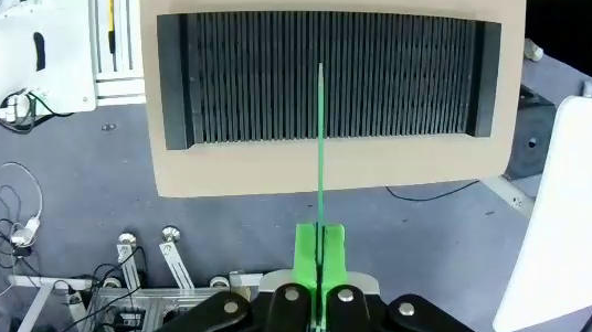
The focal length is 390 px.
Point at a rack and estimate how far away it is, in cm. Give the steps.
Location: (236, 76)
Edges: (327, 12), (331, 138)
Apparent size = sqrt((331 - 327)^2 + (138 - 12)^2) = 126 px
Actual size ≈ 17.9 cm
Depth = focal length * actual size / apparent size = 390 * 17.9 / 126 = 55.4 cm
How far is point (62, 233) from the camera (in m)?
1.506
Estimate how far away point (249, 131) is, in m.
0.542
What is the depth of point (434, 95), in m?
0.572
